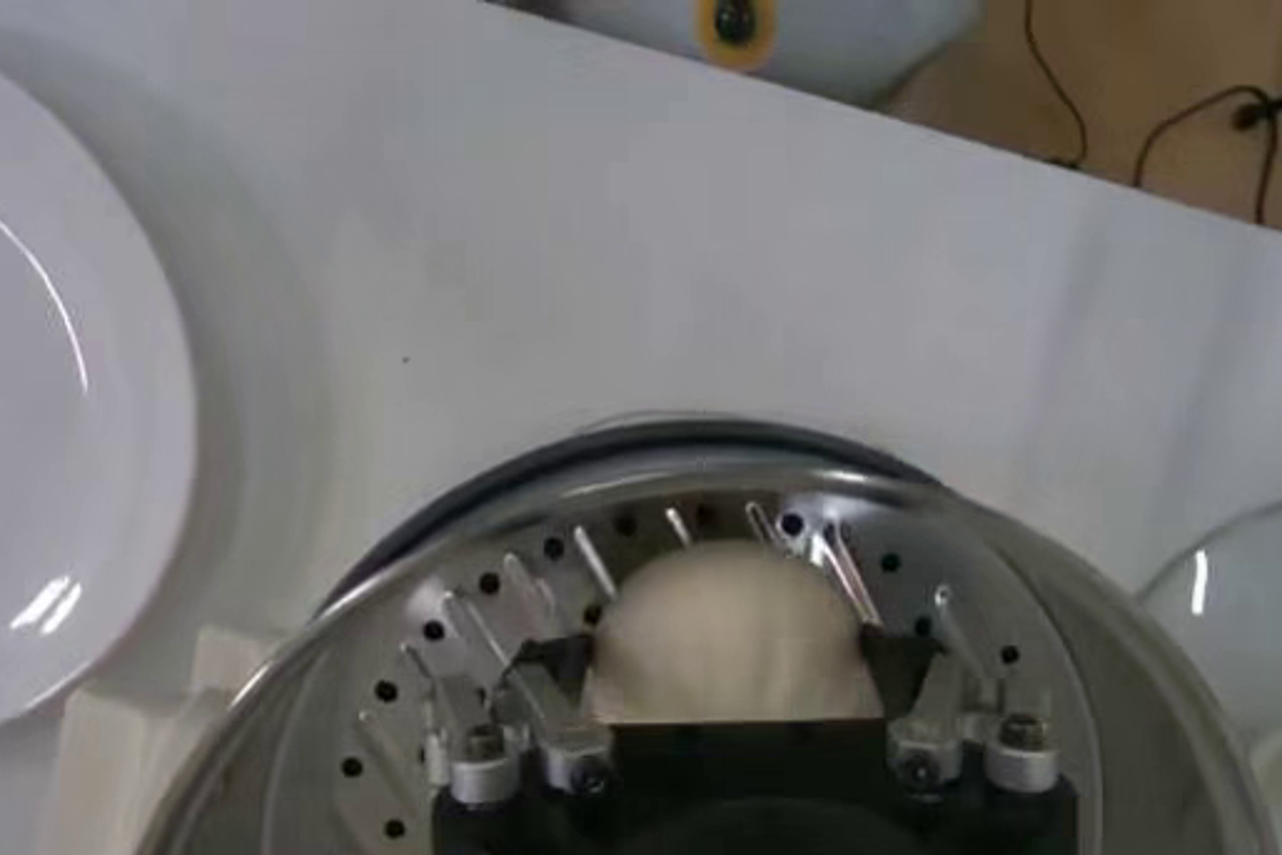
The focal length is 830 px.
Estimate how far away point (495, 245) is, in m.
0.377
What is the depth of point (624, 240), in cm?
38.1
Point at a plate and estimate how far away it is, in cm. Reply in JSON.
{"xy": [46, 347], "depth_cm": 36.0}
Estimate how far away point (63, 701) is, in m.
0.390
